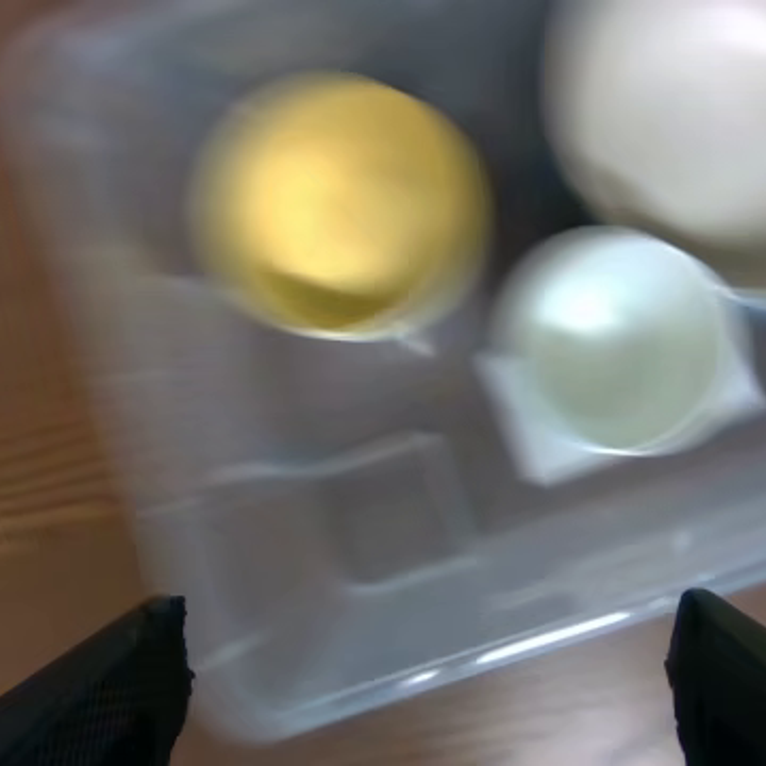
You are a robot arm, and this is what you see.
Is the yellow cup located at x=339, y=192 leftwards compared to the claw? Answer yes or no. Yes
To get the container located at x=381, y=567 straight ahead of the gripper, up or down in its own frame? The gripper should go down.
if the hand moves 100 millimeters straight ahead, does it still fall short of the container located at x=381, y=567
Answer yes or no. Yes
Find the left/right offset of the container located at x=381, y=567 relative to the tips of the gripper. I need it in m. It's 0.017 meters to the left.
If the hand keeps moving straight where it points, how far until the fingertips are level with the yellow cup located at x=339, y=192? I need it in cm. Approximately 29.9 centimeters.
